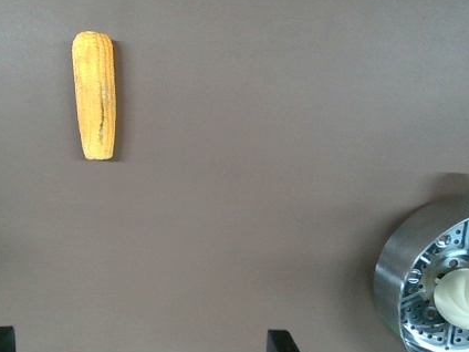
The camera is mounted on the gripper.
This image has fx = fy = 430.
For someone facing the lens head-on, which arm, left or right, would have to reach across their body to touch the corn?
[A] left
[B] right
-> A
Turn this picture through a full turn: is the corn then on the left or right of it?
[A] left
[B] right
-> A
